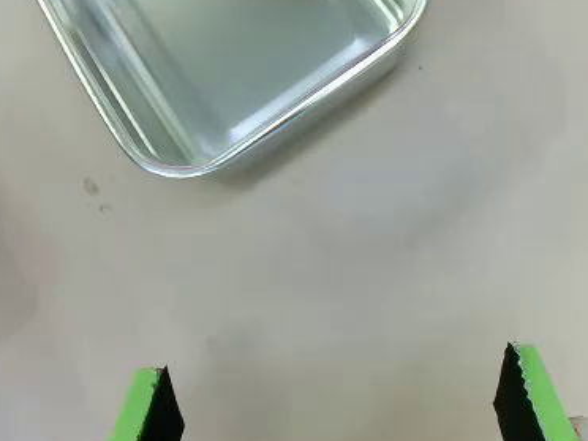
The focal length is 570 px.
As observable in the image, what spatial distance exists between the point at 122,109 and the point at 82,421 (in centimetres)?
14.9

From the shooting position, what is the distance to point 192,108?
9.87 inches

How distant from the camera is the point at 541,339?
219 mm

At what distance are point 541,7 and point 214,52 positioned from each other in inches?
5.90

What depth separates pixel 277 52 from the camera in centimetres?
24.4

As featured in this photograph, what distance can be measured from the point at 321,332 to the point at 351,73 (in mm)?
106

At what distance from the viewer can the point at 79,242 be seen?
25.7 cm

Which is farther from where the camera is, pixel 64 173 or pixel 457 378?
pixel 64 173

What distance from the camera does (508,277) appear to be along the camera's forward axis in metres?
0.224

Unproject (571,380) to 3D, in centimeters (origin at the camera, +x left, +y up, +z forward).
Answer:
(-11.7, -6.7, 21.6)

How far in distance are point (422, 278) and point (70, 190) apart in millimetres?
167

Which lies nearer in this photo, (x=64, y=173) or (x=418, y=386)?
(x=418, y=386)

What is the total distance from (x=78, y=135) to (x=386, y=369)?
0.584 feet

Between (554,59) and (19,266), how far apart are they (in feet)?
0.882

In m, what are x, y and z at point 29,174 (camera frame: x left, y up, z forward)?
(0.132, 0.023, 0.265)

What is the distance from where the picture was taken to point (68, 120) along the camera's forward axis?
263 mm

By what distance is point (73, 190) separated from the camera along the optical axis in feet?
0.852

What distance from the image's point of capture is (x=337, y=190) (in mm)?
239

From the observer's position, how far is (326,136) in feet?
0.790

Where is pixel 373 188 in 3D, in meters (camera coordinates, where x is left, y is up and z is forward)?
(-0.033, 0.013, 0.236)
